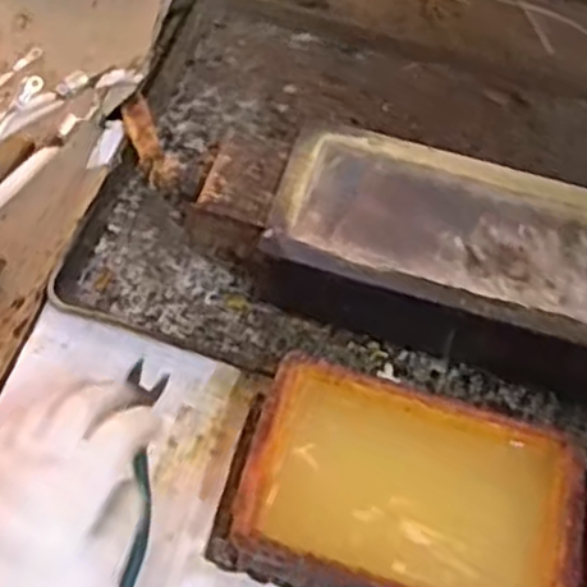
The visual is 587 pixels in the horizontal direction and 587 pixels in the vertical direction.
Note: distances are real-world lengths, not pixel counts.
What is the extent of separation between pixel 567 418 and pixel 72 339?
0.371 meters

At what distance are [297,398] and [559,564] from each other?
7.16 inches

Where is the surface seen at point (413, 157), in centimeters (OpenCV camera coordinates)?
(9.6, -11.0, 72.4)

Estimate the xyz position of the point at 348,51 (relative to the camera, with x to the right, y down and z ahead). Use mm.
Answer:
(57, -247, 904)

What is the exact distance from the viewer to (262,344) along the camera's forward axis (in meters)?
0.700

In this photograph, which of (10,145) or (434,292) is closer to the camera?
(434,292)

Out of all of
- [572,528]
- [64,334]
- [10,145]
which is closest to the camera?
[572,528]

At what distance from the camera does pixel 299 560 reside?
55.8 centimetres

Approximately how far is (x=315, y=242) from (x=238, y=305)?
94 mm

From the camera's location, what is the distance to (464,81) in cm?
91.5

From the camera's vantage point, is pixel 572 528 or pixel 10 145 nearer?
pixel 572 528

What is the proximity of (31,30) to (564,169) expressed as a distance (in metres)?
0.538

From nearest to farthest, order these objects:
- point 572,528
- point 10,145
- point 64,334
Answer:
point 572,528, point 64,334, point 10,145

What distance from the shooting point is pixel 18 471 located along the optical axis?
0.463 meters

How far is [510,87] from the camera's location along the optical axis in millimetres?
922

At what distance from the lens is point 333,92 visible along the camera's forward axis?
86.2 centimetres

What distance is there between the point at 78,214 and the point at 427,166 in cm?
28.5

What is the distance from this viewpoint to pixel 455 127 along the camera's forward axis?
864 millimetres

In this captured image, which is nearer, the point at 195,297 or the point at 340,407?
the point at 340,407

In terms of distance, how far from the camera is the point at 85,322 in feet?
2.265

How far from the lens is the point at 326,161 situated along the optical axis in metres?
0.699

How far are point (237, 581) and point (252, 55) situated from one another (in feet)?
1.615

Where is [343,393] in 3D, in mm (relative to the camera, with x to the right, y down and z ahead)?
(32, 63, 621)
